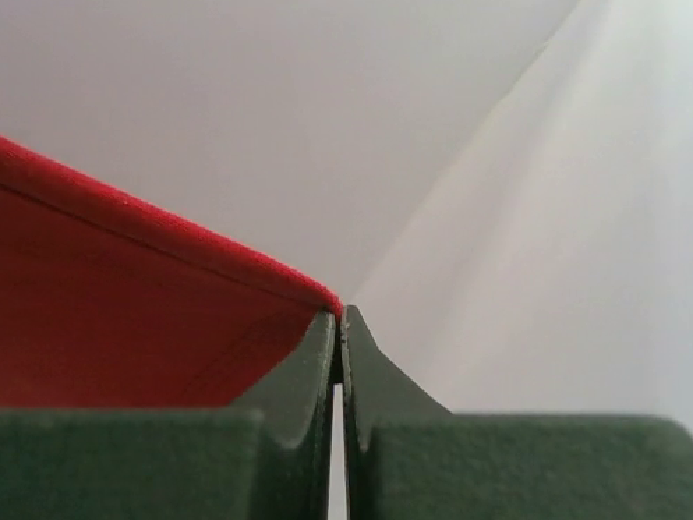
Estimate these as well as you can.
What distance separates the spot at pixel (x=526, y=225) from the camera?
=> 50 centimetres, roughly.
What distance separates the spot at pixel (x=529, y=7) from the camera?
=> 54 centimetres, roughly.
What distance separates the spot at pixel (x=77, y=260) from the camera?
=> 15 centimetres, roughly.
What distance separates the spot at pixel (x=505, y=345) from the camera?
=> 47 centimetres, roughly.
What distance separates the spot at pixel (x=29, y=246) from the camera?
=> 15 centimetres, roughly.
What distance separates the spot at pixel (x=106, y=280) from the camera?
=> 16 centimetres, roughly.
